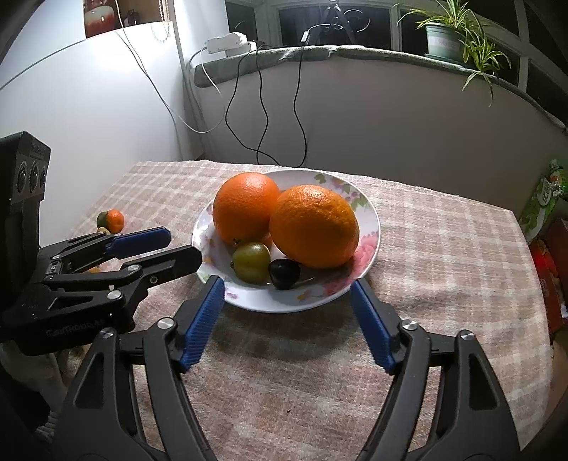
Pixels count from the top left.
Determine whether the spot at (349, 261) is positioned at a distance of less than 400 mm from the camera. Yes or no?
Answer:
yes
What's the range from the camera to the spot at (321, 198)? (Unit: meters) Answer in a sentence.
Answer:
The z-distance from the camera to the spot at (321, 198) is 0.15 m.
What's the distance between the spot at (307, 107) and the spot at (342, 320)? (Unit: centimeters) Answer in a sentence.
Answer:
In the real scene, the spot at (307, 107) and the spot at (342, 320) are separated by 52 cm, point to point.
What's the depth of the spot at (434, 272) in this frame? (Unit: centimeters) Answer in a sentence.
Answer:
Measured from the camera, the spot at (434, 272) is 18 cm away.
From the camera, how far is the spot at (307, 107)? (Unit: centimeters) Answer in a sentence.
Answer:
The spot at (307, 107) sits 51 cm from the camera.
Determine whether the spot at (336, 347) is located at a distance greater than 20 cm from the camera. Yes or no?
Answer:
no
